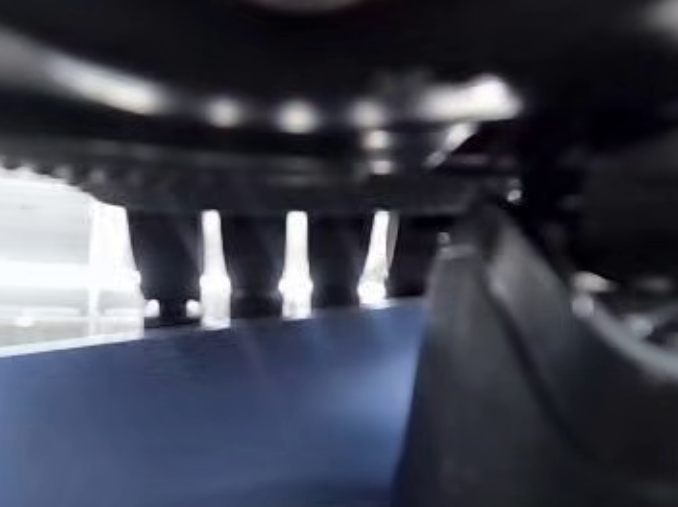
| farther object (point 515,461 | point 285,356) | point 285,356 |
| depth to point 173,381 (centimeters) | 8.1 |
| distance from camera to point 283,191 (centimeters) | 6.9 |
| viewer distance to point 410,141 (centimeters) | 6.0 |
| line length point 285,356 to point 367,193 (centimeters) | 3.0 |
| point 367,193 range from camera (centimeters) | 7.1 |
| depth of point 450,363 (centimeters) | 6.0 |
